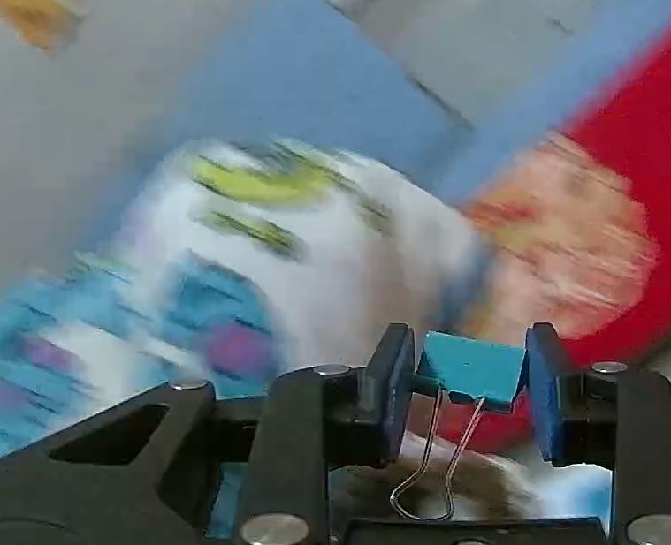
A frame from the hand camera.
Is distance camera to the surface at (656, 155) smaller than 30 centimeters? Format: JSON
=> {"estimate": false}
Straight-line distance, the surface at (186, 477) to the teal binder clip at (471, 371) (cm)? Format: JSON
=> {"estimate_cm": 6.7}
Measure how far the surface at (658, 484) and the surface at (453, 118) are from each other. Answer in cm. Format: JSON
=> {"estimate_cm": 104.1}
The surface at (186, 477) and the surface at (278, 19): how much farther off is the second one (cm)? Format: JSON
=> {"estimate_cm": 94.9}
